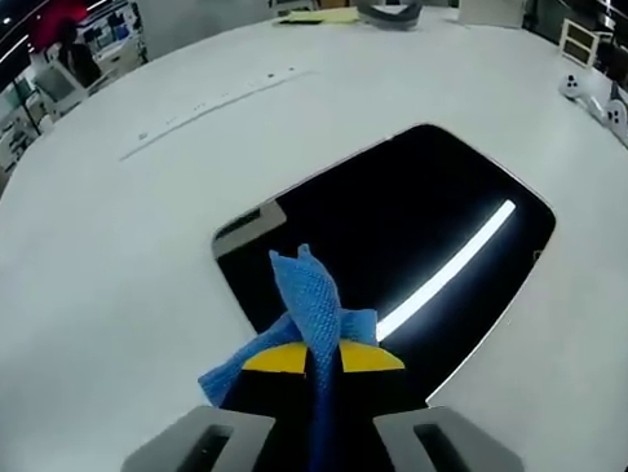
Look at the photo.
<question>The spot at pixel (534, 131) — depth?
a) 234mm b) 126mm</question>
<answer>a</answer>
<question>i need the depth for the spot at pixel (498, 57)
a) 703mm b) 409mm c) 237mm d) 1211mm</question>
<answer>b</answer>
<question>I need to know: is the spot at pixel (176, 398) over 50mm from the camera?
a) No b) Yes</question>
<answer>b</answer>
<question>Of the spot at pixel (538, 307) and the spot at pixel (309, 3), which lies nearer to the camera?
a) the spot at pixel (538, 307) b) the spot at pixel (309, 3)</question>
<answer>a</answer>
<question>Which of these is closer to the viewer: the spot at pixel (439, 12) or the spot at pixel (180, 353)?
a) the spot at pixel (180, 353) b) the spot at pixel (439, 12)</question>
<answer>a</answer>
